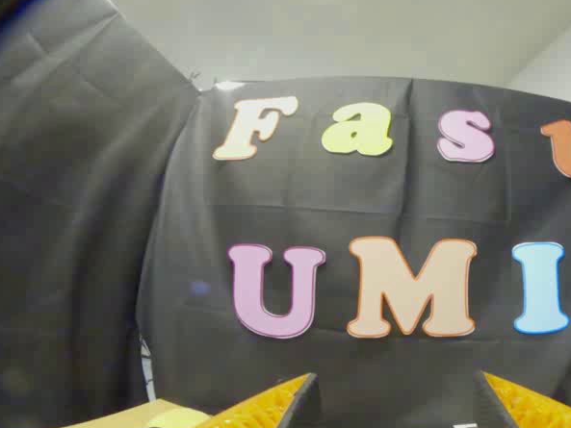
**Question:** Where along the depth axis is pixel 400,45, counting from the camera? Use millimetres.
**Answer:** 2175 mm.

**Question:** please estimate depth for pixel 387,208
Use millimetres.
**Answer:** 929 mm or so.

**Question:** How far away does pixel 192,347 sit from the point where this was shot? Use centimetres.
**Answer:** It's roughly 94.7 cm from the lens.

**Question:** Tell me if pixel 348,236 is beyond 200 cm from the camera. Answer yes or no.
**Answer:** no

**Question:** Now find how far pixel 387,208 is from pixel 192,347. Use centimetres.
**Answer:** Approximately 82.6 cm.

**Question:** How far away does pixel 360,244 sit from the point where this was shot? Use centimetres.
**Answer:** About 91.3 cm from the camera.

